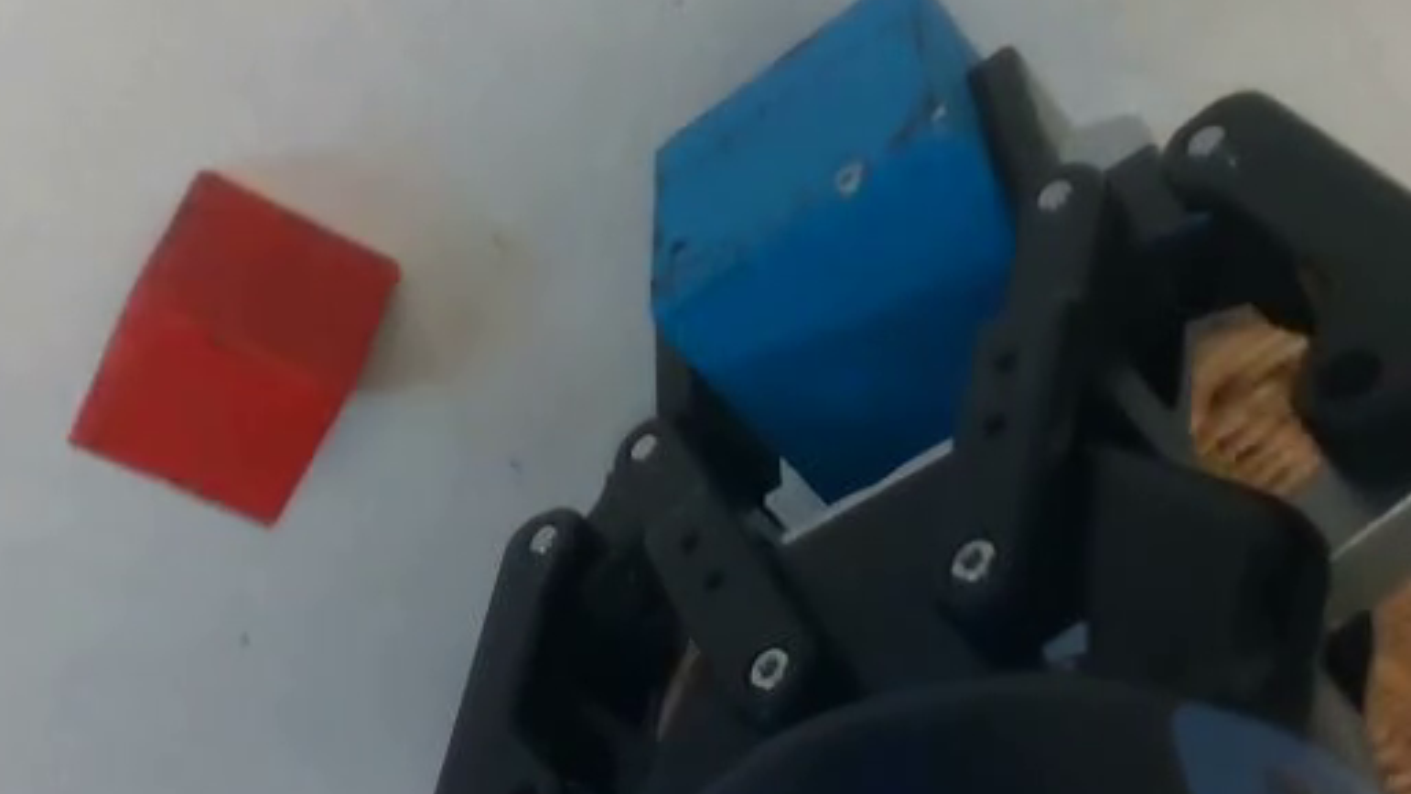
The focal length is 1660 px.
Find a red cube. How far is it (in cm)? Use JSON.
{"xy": [234, 344], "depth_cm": 34.7}
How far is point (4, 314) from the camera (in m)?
0.41
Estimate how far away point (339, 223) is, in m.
0.38
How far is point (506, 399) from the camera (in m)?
0.41
